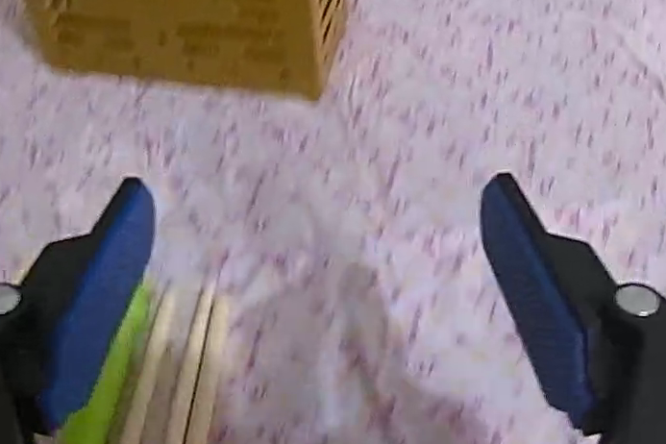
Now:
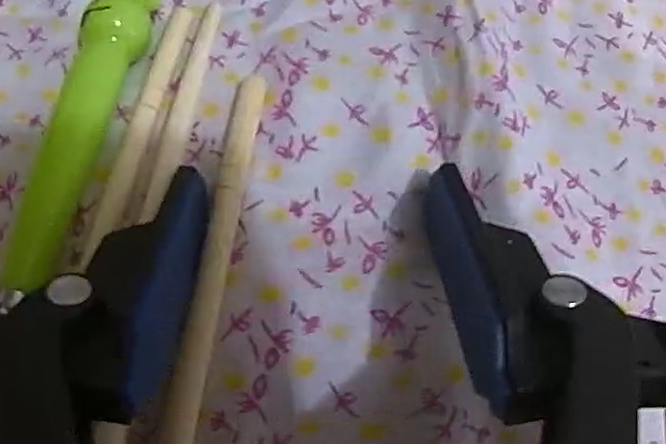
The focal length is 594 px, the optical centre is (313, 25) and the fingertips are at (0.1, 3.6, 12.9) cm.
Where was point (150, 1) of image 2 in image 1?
[146, 286]
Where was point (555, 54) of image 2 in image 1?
[466, 302]
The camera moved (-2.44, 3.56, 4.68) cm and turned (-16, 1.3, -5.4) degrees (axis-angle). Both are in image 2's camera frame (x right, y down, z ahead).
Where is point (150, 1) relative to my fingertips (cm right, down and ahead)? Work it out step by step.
In image 1: (146, 286)
Lens distortion: too large to triangulate
Estimated depth ≈ 14.7 cm
Right of the camera ≈ -4.2 cm
Down from the camera ≈ -0.6 cm
Offset = (right, down, depth) - fingertips = (-4.2, -0.6, 14.7) - (0.1, 3.6, 12.9) = (-4.3, -4.2, 1.8) cm
Between the fingers? no
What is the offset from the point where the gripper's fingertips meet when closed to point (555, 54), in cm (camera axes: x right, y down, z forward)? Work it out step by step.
In image 1: (466, 302)
Lens distortion: noticeable, but triangulation still works here
With the camera's turn undone = (466, 302) rotated by (16, -1.3, 5.4) degrees = (422, 129)
Disparity in x = 422 - 555 = -133 px
Pixels from centre = 422 - 313 = 109 px
Depth = (focal length * move right - pixels from centre * move ahead) / disparity = (594 * (-2.44) - 109 * 4.68) / (-133) = (-1449.36 - 510.12) / (-133) = -1959.48 / (-133) = 14.7 cm
Right of the camera ≈ 6.3 cm
Down from the camera ≈ 0.8 cm
Offset = (right, down, depth) - fingertips = (6.3, 0.8, 14.7) - (0.1, 3.6, 12.9) = (6.2, -2.8, 1.8) cm
Between the fingers? no
